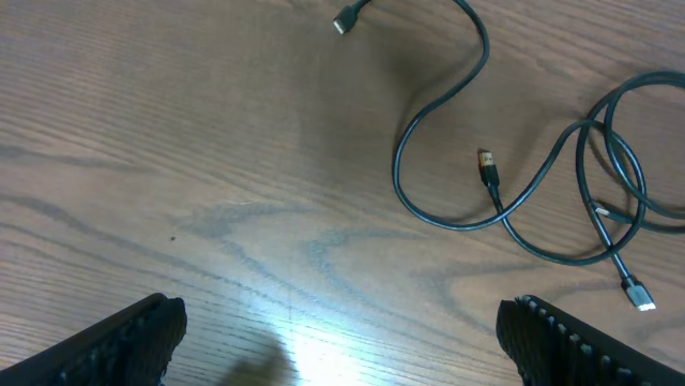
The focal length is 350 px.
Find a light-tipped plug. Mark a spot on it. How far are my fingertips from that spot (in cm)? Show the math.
Where the fingertips would meet: pixel (341, 316), depth ~ 9.5 cm
Light-tipped plug: pixel (636, 291), depth ~ 31.3 cm
Ahead = object depth - fingertip depth = 31.3 - 9.5 = 21.8 cm
Right of the fingertips ~ 26.6 cm
Down from the fingertips ~ 5.5 cm
Straight-line distance = sqrt(ahead**2 + right**2 + down**2) = sqrt(21.8**2 + 26.6**2 + 5.5**2) = 34.8 cm
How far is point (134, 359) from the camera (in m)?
0.077
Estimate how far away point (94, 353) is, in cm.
6.3
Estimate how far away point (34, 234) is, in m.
0.305
